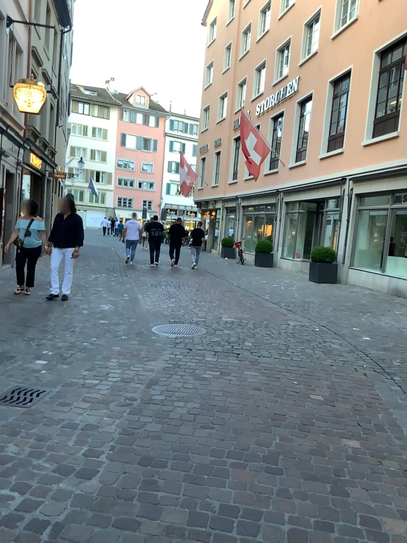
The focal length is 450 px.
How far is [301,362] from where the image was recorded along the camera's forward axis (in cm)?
461

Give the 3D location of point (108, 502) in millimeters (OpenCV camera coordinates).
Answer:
(-426, 1068, 2039)

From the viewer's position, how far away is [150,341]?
4.95m

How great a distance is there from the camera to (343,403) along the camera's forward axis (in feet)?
11.8

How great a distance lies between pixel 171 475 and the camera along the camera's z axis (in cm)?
230

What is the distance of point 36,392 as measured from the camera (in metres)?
3.27

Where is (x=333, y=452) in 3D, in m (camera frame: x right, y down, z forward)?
(0.78, 1.12, 2.72)

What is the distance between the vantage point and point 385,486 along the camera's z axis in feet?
7.87

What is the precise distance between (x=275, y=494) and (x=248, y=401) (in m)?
1.23

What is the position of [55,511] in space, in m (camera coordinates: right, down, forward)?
(-0.64, 1.06, 1.95)

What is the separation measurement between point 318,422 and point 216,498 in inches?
49.5

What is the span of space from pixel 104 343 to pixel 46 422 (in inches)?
75.6

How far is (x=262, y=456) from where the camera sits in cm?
258

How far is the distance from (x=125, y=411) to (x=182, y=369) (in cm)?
110

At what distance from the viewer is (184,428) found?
9.38 feet

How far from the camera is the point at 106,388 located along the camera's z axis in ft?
11.4
